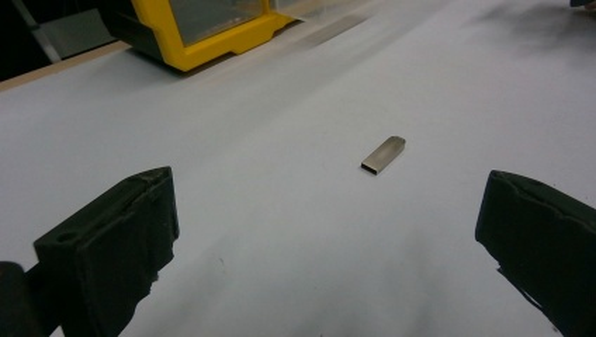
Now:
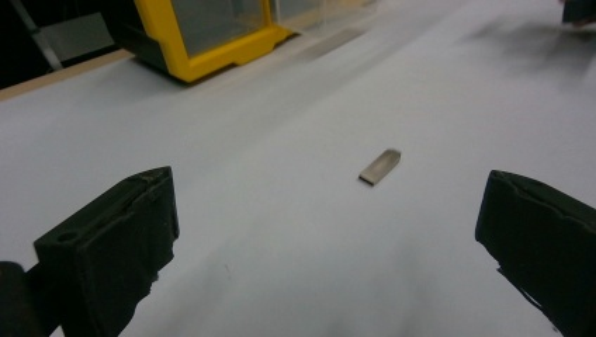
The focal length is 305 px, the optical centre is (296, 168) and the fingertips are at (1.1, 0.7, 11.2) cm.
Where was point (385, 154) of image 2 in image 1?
[389, 141]
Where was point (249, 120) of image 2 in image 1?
[247, 108]
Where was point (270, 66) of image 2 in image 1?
[269, 54]
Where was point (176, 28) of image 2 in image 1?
[170, 15]
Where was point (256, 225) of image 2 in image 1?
[254, 218]
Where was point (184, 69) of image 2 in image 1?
[180, 57]
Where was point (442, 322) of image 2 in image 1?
[451, 319]
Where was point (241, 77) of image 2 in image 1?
[239, 66]
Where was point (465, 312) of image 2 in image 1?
[474, 309]
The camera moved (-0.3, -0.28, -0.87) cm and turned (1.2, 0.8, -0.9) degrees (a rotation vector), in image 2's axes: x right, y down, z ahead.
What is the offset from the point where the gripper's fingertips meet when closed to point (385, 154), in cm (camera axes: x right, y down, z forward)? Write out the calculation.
In image 1: (389, 141)
Lens distortion: small
Corrected for the turn = (389, 141) rotated by (-1.2, -0.8, 0.9) degrees = (385, 149)
Disparity in y = 149 - 154 = -5 px, too small to triangulate
Depth ≈ 22.1 cm
Right of the camera = (x - centre x) · depth / focal length = (385 - 296) · 22.1 / 305 = 6.4 cm
Down from the camera = (y - centre y) · depth / focal length = (154 - 168) · 22.1 / 305 = -1.0 cm
Offset = (right, down, depth) - fingertips = (6.4, -1.0, 22.1) - (1.1, 0.7, 11.2) = (5.3, -1.7, 10.9) cm
Is that point where the fingertips would close? no
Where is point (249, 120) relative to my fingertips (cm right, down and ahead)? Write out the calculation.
In image 1: (247, 108)
Lens distortion: small
Corrected for the turn = (247, 108) rotated by (-1.2, -0.8, 0.9) degrees = (244, 114)
Disparity in y = 114 - 120 = -6 px, too small to triangulate
Depth ≈ 26.6 cm
Right of the camera = (x - centre x) · depth / focal length = (249 - 296) · 26.6 / 305 = -4.1 cm
Down from the camera = (y - centre y) · depth / focal length = (120 - 168) · 26.6 / 305 = -4.2 cm
Offset = (right, down, depth) - fingertips = (-4.1, -4.2, 26.6) - (1.1, 0.7, 11.2) = (-5.2, -4.9, 15.4) cm
Is that point where the fingertips would close? no
